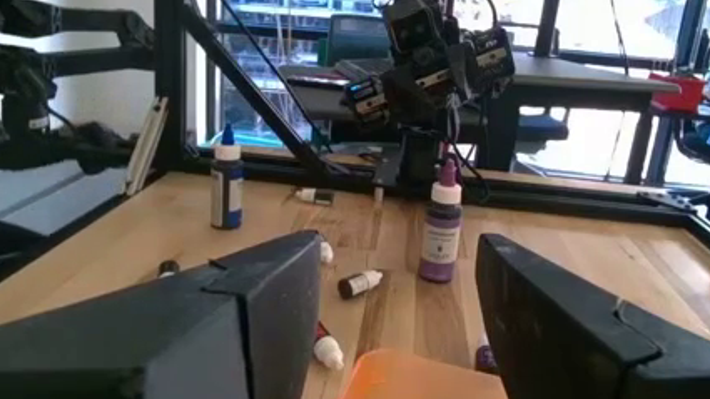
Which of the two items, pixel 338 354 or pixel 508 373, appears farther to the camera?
pixel 338 354

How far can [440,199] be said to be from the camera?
1.700ft

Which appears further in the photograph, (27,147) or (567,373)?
(27,147)

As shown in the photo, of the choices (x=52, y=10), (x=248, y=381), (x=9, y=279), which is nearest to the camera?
(x=248, y=381)

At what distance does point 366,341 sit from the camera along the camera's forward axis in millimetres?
441

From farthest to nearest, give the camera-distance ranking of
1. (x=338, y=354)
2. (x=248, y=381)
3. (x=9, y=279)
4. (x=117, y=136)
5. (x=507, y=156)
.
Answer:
(x=507, y=156) → (x=117, y=136) → (x=9, y=279) → (x=338, y=354) → (x=248, y=381)

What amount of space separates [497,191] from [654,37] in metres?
3.144

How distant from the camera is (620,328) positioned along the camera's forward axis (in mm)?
68

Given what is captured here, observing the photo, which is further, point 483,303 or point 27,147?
point 27,147

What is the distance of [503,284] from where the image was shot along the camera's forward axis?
0.092 m

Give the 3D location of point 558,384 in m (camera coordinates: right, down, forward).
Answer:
(0.028, 0.025, 0.076)

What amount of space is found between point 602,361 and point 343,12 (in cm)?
336.5

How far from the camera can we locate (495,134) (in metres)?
1.078

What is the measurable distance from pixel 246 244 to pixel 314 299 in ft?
1.637

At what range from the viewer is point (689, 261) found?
24.90 inches

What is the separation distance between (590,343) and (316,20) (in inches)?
137.31

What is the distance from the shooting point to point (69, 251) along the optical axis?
54.0 centimetres

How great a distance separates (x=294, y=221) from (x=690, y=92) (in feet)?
7.640

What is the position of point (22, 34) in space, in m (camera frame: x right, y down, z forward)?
(-0.454, -0.225, 0.720)

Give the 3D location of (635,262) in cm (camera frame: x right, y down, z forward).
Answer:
(31.7, 7.1, 61.6)

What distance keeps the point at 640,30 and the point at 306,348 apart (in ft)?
12.462

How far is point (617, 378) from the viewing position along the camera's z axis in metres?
0.062

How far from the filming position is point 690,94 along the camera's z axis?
2.329m
